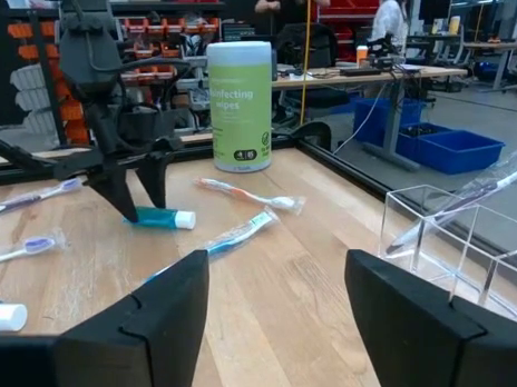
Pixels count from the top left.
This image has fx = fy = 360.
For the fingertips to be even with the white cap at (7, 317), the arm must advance 15.7 centimeters.
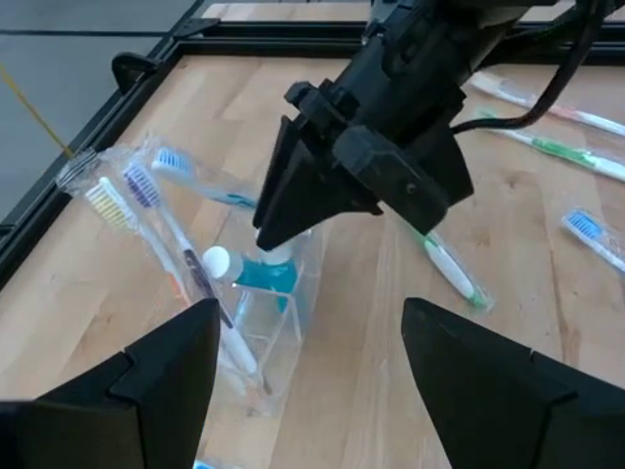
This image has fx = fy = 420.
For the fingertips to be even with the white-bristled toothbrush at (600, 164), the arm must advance 30.2 centimeters.
